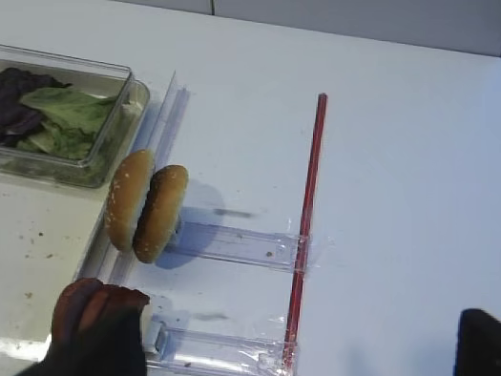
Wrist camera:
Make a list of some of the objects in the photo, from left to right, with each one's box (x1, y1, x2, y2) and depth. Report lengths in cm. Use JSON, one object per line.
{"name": "green lettuce", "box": [16, 137, 42, 153], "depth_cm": 47.4}
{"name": "green lettuce", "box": [20, 88, 115, 136], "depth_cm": 48.6}
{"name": "green lettuce", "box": [27, 120, 94, 160], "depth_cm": 46.1}
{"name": "hot dog bun", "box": [52, 279, 150, 345], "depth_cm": 35.4}
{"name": "brown sausage", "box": [77, 285, 113, 332], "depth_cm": 35.6}
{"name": "hot dog bun", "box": [104, 150, 155, 252], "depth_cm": 37.0}
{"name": "hot dog bun", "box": [133, 165, 189, 263], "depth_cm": 38.2}
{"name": "clear plastic channel", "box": [165, 220, 301, 272], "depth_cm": 46.5}

